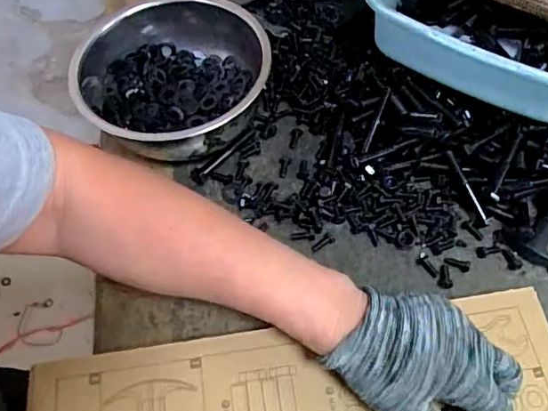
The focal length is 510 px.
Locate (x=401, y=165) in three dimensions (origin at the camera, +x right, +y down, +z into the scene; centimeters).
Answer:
(11.6, -3.6, 45.8)

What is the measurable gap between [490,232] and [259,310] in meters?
0.234

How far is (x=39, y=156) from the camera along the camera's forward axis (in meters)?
0.305

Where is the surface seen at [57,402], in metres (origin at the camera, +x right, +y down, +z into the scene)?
(-0.142, 0.130, 0.351)

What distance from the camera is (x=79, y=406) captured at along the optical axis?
1.150 feet

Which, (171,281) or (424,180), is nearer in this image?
(171,281)

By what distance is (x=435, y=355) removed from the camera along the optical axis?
0.313 meters

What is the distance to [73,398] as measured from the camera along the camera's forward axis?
0.353 m

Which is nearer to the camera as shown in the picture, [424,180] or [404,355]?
[404,355]

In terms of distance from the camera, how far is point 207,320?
0.404 metres

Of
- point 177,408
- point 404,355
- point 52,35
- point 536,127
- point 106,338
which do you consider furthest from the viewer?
point 52,35

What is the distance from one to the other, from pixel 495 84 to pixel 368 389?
27.9 cm

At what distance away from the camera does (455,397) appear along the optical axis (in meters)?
0.307

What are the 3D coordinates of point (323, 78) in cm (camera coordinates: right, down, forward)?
(5.0, -12.9, 51.5)

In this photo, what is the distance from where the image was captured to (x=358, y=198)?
45.7 cm

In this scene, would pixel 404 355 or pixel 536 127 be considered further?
pixel 536 127

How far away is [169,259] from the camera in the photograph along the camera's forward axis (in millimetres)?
329

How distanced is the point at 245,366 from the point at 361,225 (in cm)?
15.7

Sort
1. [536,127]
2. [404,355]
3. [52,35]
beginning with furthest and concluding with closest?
1. [52,35]
2. [536,127]
3. [404,355]

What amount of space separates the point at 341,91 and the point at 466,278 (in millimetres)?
212

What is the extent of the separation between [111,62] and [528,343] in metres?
0.437

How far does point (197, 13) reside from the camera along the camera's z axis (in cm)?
49.4

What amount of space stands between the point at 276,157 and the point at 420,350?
0.786ft
